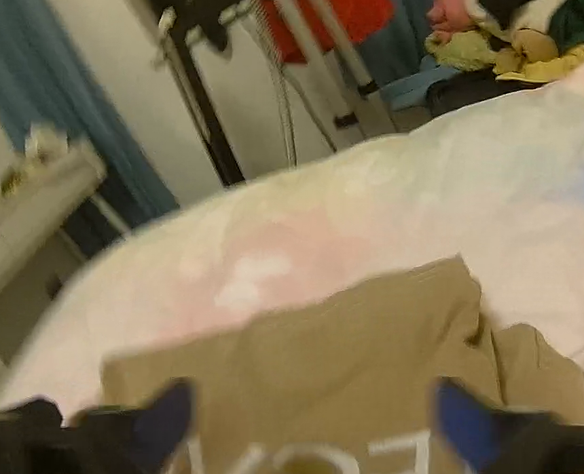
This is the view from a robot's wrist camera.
the surface at [11, 352] depth estimate: 1.53 metres
the surface at [4, 241] distance from the surface at [403, 125]: 1.13 metres
the surface at [413, 89] depth from viewpoint: 1.23 metres
camera-to-surface at [4, 241] distance: 1.27 metres
the surface at [433, 17]-to-surface at [155, 68] depth gap: 0.56 metres
nearest pick (the surface at [161, 136], the surface at [403, 125]): The surface at [403, 125]
real distance the surface at [433, 17] to the surface at [413, 89]: 0.20 metres
